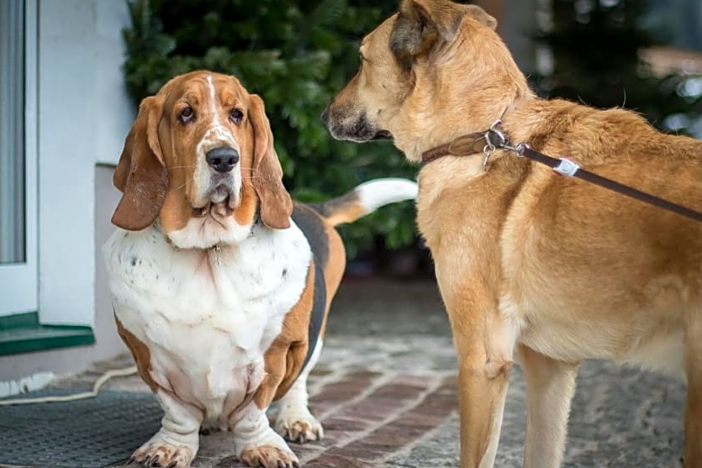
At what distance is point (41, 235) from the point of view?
198 inches

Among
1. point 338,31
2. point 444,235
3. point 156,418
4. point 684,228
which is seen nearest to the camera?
point 684,228

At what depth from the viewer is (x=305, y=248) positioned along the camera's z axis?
3.51 metres

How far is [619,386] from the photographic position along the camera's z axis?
217 inches

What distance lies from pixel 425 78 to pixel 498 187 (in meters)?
0.55

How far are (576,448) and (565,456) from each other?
0.18m

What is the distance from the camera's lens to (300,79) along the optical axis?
17.1ft

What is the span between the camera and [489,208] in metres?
2.84

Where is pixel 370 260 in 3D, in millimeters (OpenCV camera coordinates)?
(282, 381, 12352)

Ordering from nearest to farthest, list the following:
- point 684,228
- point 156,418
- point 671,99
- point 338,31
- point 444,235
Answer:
1. point 684,228
2. point 444,235
3. point 156,418
4. point 338,31
5. point 671,99

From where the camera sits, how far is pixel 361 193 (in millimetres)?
4347

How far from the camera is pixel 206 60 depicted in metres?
5.15

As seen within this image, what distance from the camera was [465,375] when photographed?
9.22 feet

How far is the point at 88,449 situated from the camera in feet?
11.5

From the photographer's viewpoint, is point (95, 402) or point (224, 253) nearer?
point (224, 253)

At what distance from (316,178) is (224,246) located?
104 inches

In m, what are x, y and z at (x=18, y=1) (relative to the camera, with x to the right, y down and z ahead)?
(-1.95, -1.36, 4.95)

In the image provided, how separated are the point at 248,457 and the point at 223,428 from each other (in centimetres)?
51

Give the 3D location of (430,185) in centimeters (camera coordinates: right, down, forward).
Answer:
(29, -18, 305)

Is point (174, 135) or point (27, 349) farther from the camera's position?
point (27, 349)

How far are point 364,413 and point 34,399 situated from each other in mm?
1708

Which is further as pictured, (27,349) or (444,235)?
(27,349)

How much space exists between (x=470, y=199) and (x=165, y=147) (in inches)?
45.6
